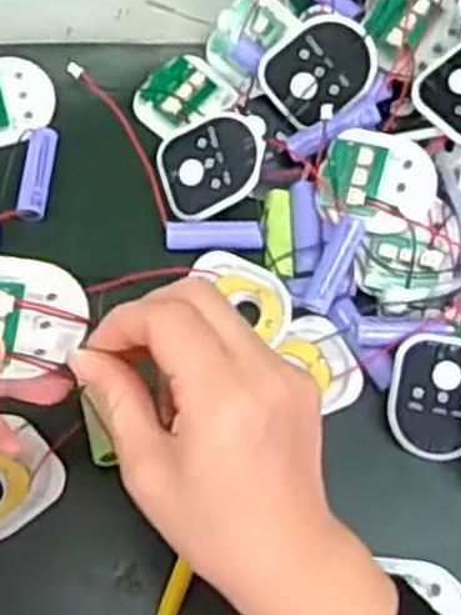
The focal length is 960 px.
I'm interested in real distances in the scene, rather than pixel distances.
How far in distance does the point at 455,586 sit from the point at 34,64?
0.342 meters

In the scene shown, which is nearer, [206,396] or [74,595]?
[206,396]

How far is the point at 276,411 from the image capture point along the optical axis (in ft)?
1.087

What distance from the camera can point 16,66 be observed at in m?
0.515

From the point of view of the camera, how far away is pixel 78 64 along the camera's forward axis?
52.0 centimetres

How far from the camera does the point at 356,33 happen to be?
49.1cm

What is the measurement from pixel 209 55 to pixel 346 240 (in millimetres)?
142

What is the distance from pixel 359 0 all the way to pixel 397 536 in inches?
11.26

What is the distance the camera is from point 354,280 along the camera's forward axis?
481mm

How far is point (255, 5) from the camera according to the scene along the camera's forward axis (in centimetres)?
52.1

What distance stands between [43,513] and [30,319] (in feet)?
0.393

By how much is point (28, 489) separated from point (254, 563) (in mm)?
146

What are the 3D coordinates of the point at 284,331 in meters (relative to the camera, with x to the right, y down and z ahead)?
(0.026, 0.012, 0.461)

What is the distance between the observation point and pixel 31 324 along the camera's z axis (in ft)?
1.174

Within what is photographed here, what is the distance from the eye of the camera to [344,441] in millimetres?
465

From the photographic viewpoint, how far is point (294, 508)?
1.117 ft

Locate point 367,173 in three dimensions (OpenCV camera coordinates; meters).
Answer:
(0.068, -0.067, 0.479)

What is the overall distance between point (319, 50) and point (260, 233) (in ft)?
0.337

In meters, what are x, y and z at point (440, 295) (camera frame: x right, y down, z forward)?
(0.102, -0.006, 0.470)
